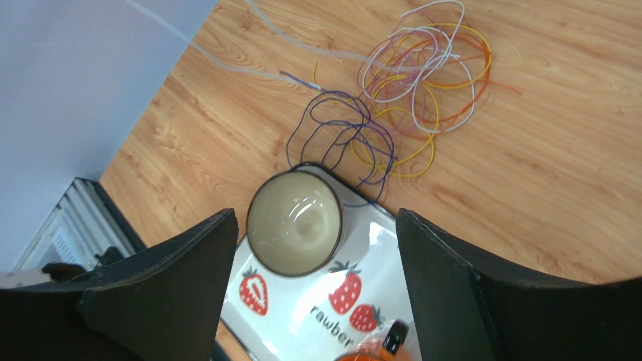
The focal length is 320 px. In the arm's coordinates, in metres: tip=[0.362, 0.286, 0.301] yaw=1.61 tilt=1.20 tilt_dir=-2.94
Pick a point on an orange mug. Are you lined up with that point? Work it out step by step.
Orange mug: at (391, 347)
Where the gripper would land, going straight down: (406, 252)
Error right in the image ≈ -0.011 m
Error up in the image ≈ -0.095 m
Image right, in the arm's axes = (cos(yaw), sin(yaw)) = (cos(1.61), sin(1.61)) = (-0.039, 0.999)
Image up, in the arm's axes = (-sin(yaw), cos(yaw)) = (-0.999, -0.039)
Move = error right × image right + error up × image up = -0.011 × (-0.039, 0.999) + (-0.095) × (-0.999, -0.039) = (0.095, -0.007) m
Target = tip + move = (0.362, 0.286) + (0.095, -0.007) = (0.457, 0.279) m
Distance to move = √(0.095² + (-0.007)²) = 0.095 m
Lined up (within 0.02 m)? 0.095 ≥ 0.02, so no
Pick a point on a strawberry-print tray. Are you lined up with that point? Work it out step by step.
Strawberry-print tray: at (297, 319)
Where the gripper would land, going straight down: (406, 252)
Error right in the image ≈ -0.148 m
Error up in the image ≈ -0.083 m
Image right, in the arm's axes = (cos(yaw), sin(yaw)) = (cos(1.61), sin(1.61)) = (-0.039, 0.999)
Image up, in the arm's axes = (-sin(yaw), cos(yaw)) = (-0.999, -0.039)
Move = error right × image right + error up × image up = -0.148 × (-0.039, 0.999) + (-0.083) × (-0.999, -0.039) = (0.089, -0.145) m
Target = tip + move = (0.362, 0.286) + (0.089, -0.145) = (0.451, 0.141) m
Distance to move = √(0.089² + (-0.145)²) = 0.170 m
Lined up (within 0.02 m)? 0.170 ≥ 0.02, so no
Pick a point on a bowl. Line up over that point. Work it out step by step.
Bowl: at (295, 222)
Where the gripper would land, going straight down: (406, 252)
Error right in the image ≈ -0.145 m
Error up in the image ≈ 0.045 m
Image right, in the arm's axes = (cos(yaw), sin(yaw)) = (cos(1.61), sin(1.61)) = (-0.039, 0.999)
Image up, in the arm's axes = (-sin(yaw), cos(yaw)) = (-0.999, -0.039)
Move = error right × image right + error up × image up = -0.145 × (-0.039, 0.999) + 0.045 × (-0.999, -0.039) = (-0.039, -0.147) m
Target = tip + move = (0.362, 0.286) + (-0.039, -0.147) = (0.323, 0.139) m
Distance to move = √((-0.039)² + (-0.147)²) = 0.152 m
Lined up before the move (within 0.02 m)? 0.152 ≥ 0.02, so no
